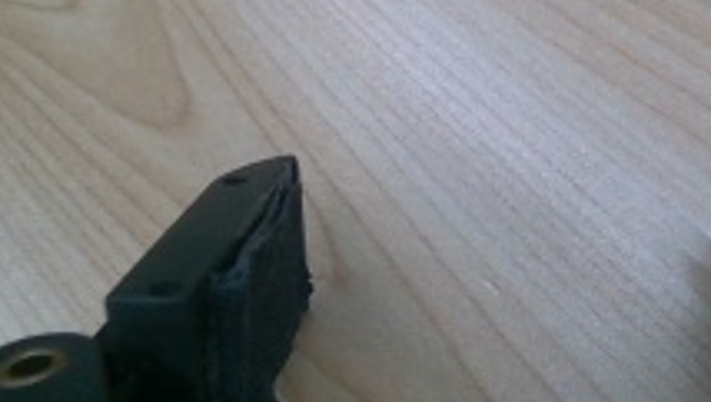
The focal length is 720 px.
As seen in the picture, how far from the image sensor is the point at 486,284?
105mm

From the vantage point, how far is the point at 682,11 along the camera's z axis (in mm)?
124

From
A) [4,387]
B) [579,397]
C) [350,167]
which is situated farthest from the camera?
[350,167]

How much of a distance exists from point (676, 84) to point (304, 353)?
0.246 feet

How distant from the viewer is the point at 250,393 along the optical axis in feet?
0.234

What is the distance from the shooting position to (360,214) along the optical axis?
0.114 m

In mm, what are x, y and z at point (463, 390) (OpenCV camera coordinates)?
(15, 26, 99)

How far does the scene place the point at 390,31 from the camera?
0.425 feet

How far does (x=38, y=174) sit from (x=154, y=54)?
28 millimetres

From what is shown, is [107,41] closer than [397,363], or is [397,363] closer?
[397,363]

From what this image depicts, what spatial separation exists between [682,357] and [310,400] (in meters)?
0.052

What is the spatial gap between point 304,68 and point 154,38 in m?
0.029

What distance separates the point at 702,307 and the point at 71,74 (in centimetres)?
11.1

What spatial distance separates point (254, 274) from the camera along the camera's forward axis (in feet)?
0.236

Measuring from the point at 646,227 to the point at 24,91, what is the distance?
107 millimetres

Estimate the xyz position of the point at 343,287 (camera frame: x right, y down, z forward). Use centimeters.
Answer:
(-0.1, 1.3, 10.8)

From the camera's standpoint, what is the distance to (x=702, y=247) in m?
0.103

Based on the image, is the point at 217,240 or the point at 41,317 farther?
the point at 41,317

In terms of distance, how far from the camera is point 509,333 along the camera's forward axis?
0.333 ft

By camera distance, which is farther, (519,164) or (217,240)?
(519,164)

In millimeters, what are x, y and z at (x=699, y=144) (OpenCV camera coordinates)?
(56, -9, 111)

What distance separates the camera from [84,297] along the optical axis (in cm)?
11.4

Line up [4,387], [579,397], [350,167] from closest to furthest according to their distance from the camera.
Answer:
[4,387]
[579,397]
[350,167]
